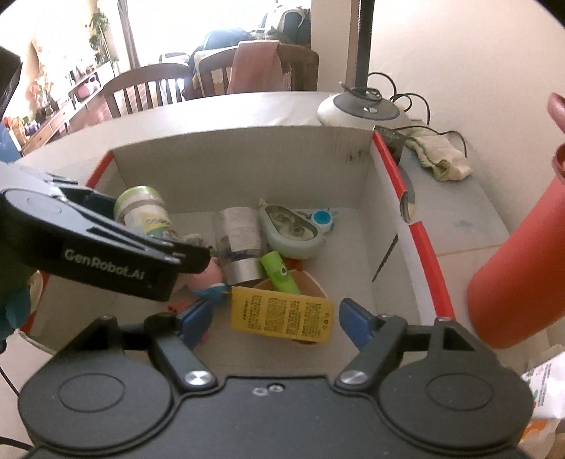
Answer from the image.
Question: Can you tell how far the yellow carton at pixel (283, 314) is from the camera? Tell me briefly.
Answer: It's about 0.171 m away.

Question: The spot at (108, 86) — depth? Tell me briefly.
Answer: It's about 0.782 m away.

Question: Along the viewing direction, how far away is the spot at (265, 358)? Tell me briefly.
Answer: Approximately 0.204 m.

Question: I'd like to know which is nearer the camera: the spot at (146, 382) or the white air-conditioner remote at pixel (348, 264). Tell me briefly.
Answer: I don't see a white air-conditioner remote.

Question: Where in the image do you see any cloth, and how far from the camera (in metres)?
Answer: (438, 155), 0.350 m

